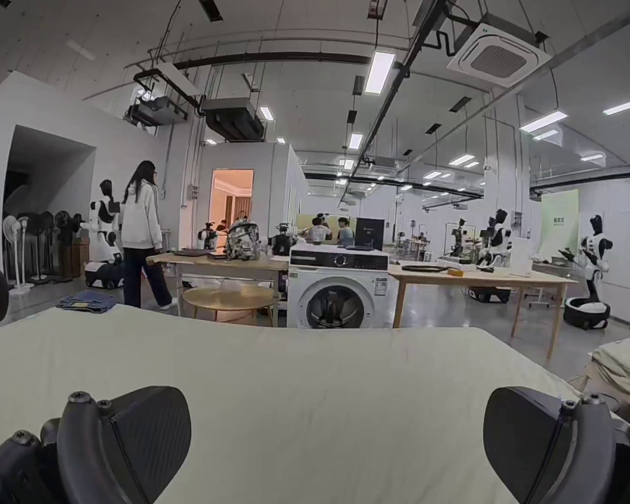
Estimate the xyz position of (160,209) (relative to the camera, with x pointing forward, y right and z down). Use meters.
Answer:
(5.610, -3.726, -1.021)

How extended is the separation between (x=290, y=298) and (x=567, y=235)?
16.012 ft

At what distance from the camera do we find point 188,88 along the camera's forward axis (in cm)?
378.2

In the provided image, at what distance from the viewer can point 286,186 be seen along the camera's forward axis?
6620mm

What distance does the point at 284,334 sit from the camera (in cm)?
97.5

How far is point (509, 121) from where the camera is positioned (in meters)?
5.134

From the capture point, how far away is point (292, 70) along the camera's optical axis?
19.786 ft

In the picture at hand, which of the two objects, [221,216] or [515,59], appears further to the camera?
[221,216]

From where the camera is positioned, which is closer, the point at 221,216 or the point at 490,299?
the point at 490,299

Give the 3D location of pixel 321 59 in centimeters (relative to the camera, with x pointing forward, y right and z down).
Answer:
(342.9, 4.2, -302.8)

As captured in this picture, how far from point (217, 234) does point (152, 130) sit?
4.137 meters

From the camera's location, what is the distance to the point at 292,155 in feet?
22.457

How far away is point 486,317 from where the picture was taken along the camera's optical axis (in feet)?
9.755

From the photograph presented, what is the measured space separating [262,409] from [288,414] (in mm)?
62

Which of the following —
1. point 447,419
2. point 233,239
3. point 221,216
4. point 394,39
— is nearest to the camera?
point 447,419

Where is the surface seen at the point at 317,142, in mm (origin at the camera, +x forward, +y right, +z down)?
(8821, 55, -3878)

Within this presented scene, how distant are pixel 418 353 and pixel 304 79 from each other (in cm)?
772.8

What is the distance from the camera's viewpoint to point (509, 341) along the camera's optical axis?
207.7 centimetres

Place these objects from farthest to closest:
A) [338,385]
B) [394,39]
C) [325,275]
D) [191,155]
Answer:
[191,155] → [394,39] → [325,275] → [338,385]

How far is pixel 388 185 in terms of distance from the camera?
26.740 feet

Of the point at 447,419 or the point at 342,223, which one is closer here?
the point at 447,419

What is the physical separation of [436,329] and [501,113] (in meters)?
7.254

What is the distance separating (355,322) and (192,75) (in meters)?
6.858
